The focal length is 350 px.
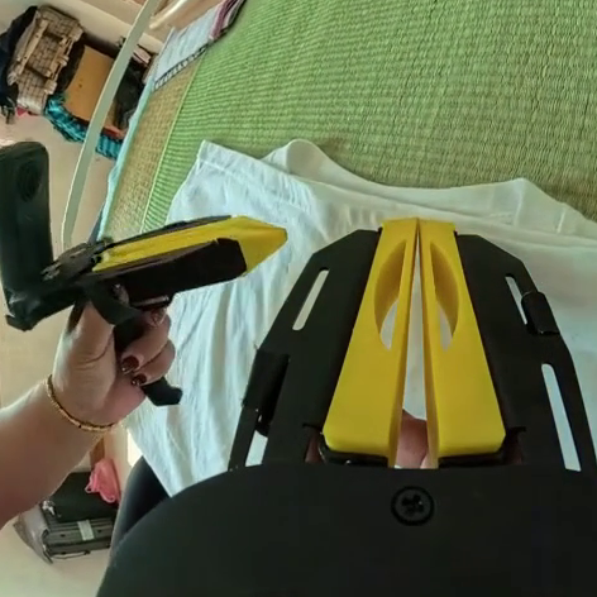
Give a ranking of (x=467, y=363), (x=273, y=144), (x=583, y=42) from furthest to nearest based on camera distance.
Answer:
(x=273, y=144), (x=583, y=42), (x=467, y=363)

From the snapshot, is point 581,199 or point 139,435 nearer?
point 581,199

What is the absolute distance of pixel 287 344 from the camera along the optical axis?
0.084 metres

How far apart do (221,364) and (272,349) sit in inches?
9.81

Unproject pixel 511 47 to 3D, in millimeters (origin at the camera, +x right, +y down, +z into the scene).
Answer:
(114, -143, 142)

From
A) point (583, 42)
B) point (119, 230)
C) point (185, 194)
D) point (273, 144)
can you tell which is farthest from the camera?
point (119, 230)

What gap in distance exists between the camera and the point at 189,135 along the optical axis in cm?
46.8

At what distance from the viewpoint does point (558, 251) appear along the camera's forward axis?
11.8 centimetres

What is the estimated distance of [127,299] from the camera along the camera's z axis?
19.2 centimetres

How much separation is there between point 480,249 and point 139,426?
0.469m

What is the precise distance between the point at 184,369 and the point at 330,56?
1.083 ft

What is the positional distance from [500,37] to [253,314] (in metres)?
0.264

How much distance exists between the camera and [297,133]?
0.282 m

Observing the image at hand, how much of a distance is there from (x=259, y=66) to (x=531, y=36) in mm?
304

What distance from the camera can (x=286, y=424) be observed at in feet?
0.230

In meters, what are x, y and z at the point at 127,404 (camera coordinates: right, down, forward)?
(-0.127, 0.078, 0.250)

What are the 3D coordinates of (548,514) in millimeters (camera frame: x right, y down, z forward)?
(34, 36, 41)

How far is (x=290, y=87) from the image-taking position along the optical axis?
29.9cm

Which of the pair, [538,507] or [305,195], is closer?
[538,507]

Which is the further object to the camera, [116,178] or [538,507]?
[116,178]

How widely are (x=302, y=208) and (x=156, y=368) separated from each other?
152 millimetres

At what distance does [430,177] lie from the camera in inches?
7.27

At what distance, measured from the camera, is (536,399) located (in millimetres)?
59
